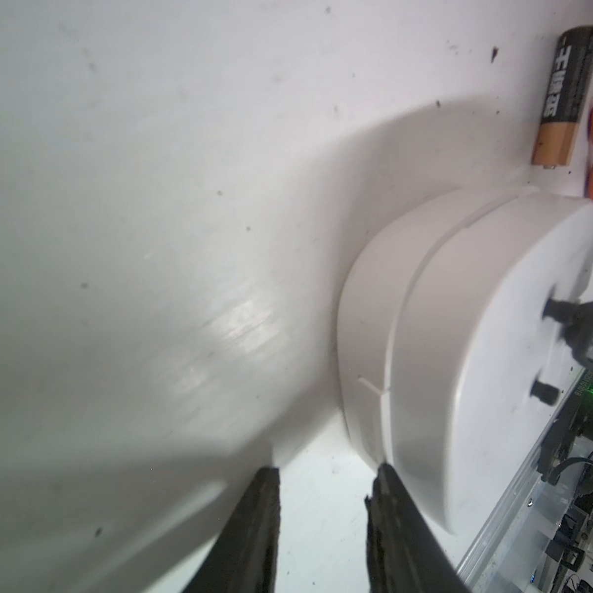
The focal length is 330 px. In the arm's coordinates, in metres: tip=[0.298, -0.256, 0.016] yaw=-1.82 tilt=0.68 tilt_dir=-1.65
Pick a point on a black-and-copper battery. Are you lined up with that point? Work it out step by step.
Black-and-copper battery: at (577, 46)
Where the gripper would land, going straight down: (305, 456)
Gap right in the image ≈ 0.129 m
Gap up in the image ≈ 0.119 m
Image right, in the arm's axes = (cos(yaw), sin(yaw)) = (cos(-1.82), sin(-1.82)) = (-0.247, -0.969)
Image up, in the arm's axes = (-sin(yaw), cos(yaw)) = (0.969, -0.247)
Move = gap right × image right + gap up × image up = 0.129 × (-0.247, -0.969) + 0.119 × (0.969, -0.247) = (0.083, -0.154) m
Goal = tip + move = (0.298, -0.256) + (0.083, -0.154) = (0.381, -0.410) m
Length of the move = √(0.083² + (-0.154)²) = 0.175 m
Lined up (within 0.02 m)? 0.175 ≥ 0.02, so no
